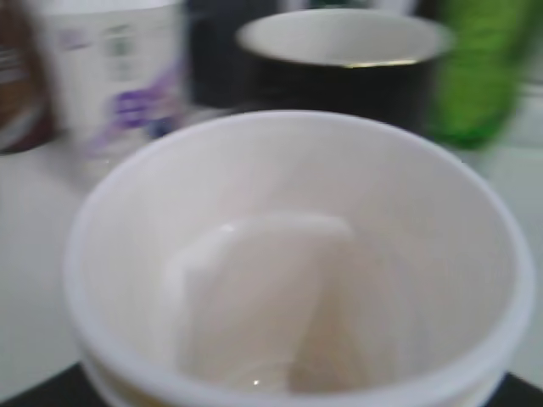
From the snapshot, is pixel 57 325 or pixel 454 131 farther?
pixel 454 131

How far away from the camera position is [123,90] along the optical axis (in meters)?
0.19

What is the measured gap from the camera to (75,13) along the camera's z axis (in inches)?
6.74

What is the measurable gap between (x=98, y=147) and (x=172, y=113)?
0.04m

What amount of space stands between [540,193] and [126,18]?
215 millimetres

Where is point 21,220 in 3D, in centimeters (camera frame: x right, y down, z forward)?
(-12.2, 1.5, 20.6)

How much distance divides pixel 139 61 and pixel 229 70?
0.12m

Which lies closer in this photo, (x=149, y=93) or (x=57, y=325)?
(x=57, y=325)

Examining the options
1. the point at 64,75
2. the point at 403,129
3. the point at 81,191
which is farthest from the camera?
the point at 81,191

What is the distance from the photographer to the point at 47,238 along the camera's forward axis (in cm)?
19.4

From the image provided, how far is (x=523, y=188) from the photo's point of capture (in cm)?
21.9

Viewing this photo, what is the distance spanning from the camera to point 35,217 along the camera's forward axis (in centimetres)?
20.7

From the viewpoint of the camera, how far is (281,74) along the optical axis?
0.471ft

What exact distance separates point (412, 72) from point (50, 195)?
0.618ft

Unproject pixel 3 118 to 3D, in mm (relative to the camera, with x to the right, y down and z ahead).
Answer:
(-156, -41, 245)

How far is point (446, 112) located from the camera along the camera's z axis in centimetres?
25.6

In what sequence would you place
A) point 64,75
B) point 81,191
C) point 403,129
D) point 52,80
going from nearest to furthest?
1. point 403,129
2. point 64,75
3. point 81,191
4. point 52,80

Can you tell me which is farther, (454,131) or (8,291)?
(454,131)

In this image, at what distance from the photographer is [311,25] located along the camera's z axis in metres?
0.20

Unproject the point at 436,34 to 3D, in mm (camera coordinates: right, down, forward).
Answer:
(65, -62, 167)

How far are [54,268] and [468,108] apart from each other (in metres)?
0.23

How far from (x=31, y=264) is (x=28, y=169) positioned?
3.45 inches

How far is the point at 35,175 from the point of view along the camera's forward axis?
239mm
